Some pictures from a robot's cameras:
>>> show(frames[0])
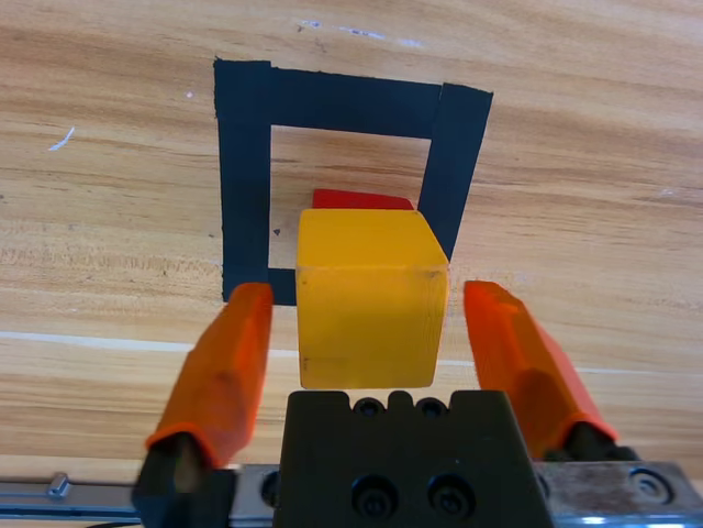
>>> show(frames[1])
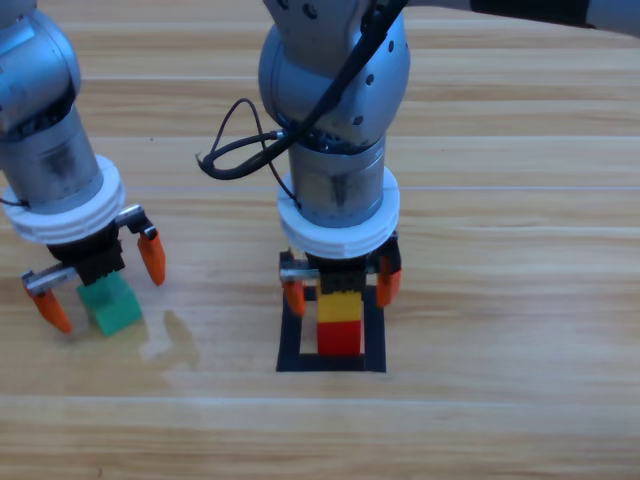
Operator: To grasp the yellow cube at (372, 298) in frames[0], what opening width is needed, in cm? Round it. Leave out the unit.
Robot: 4
